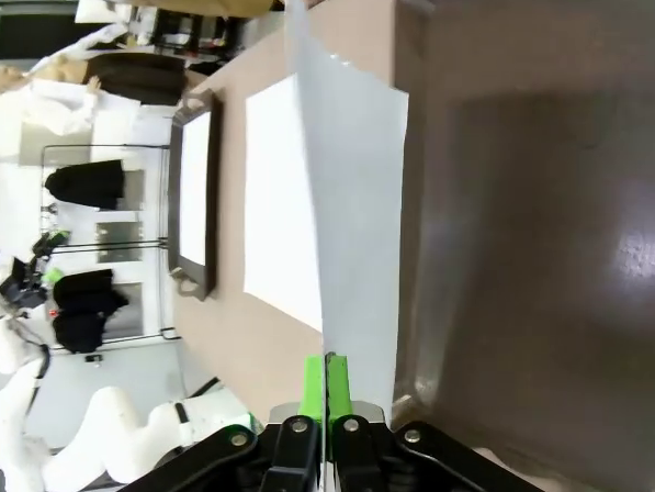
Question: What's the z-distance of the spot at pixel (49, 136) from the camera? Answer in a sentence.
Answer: In camera coordinates, the spot at pixel (49, 136) has a depth of 3.525 m.

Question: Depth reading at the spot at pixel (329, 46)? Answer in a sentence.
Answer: The spot at pixel (329, 46) appears at a camera distance of 0.406 m.

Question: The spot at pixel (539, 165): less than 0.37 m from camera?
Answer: yes

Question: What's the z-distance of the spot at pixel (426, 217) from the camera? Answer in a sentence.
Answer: The camera sees the spot at pixel (426, 217) at a depth of 0.302 m.

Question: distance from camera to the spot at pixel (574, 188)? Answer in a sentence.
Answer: The spot at pixel (574, 188) has a depth from the camera of 0.204 m.

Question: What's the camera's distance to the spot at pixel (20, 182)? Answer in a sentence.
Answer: The camera's distance to the spot at pixel (20, 182) comes out to 3.403 m.

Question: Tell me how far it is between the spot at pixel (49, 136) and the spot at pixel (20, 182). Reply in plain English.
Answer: Straight-line distance, the spot at pixel (49, 136) to the spot at pixel (20, 182): 0.619 m.

